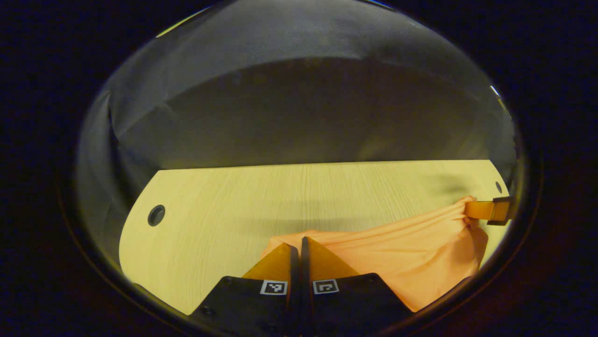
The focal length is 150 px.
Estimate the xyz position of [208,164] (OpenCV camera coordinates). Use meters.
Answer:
(-0.194, -0.018, 0.277)

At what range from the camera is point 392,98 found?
0.559 ft

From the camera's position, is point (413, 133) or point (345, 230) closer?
point (345, 230)

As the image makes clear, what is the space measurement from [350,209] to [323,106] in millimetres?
169

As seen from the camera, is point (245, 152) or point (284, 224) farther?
point (245, 152)

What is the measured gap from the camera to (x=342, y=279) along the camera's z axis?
0.200 feet

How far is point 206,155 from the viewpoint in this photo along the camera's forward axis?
10.30 inches

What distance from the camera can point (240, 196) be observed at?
0.22 meters

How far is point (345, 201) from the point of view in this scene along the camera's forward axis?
19.9 cm

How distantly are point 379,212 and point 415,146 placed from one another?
178mm

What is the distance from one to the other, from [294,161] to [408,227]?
8.84 inches

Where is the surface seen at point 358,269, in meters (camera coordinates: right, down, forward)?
(0.064, 0.122, 0.122)

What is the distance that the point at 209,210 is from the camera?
7.79 inches

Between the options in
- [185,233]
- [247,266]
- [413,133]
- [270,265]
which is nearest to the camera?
[270,265]

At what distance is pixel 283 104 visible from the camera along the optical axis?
0.20 meters

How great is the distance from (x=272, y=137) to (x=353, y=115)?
135 millimetres

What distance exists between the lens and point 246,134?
9.03 inches

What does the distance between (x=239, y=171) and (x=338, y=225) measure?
205mm

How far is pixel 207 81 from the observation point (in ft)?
0.52

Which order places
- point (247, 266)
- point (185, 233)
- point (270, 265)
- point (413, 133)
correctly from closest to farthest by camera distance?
point (270, 265), point (247, 266), point (185, 233), point (413, 133)

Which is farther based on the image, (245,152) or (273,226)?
(245,152)

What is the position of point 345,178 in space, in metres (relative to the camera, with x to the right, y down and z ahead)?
(0.075, 0.012, 0.236)

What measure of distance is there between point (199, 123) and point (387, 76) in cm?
32.0
